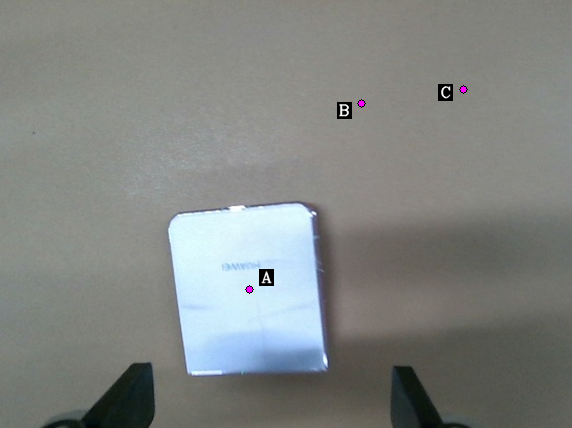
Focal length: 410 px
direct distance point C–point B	5.0 cm
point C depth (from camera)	19.8 cm
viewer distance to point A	20.0 cm
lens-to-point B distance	20.5 cm
